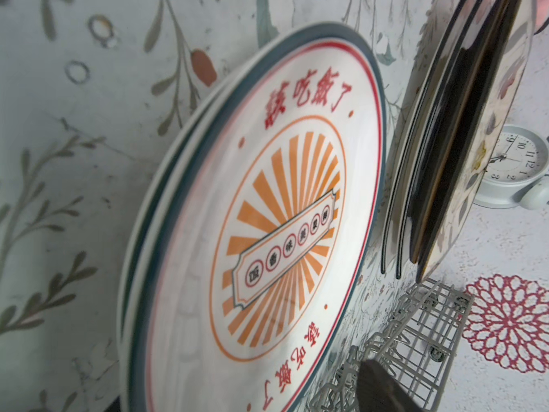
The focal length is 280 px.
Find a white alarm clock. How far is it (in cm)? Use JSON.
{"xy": [531, 159], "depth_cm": 39.1}
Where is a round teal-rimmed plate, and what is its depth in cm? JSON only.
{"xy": [249, 267], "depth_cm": 11.3}
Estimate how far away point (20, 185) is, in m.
0.066
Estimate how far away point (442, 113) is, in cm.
20.5
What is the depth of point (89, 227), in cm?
8.0
